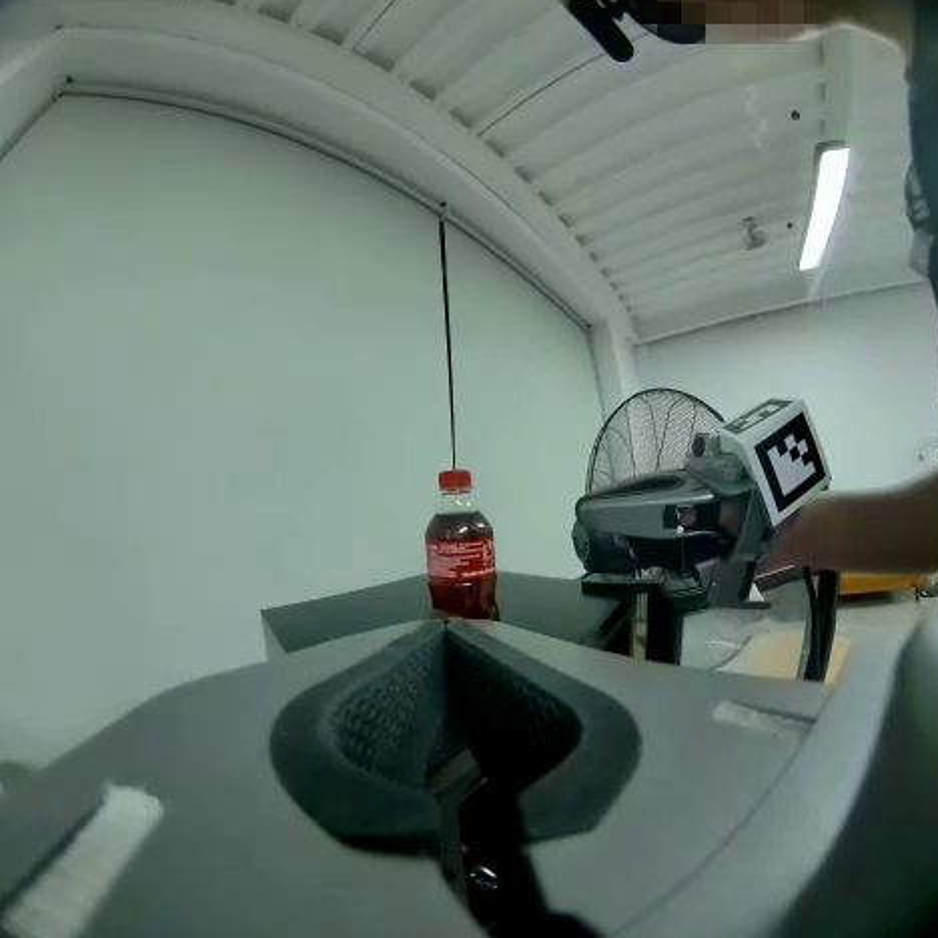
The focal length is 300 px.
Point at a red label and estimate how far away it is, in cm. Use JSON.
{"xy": [461, 554], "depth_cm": 23.7}
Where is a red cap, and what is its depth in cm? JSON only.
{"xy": [453, 484], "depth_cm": 26.1}
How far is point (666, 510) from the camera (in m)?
0.19
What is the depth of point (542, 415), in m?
1.64
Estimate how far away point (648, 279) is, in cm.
209.6
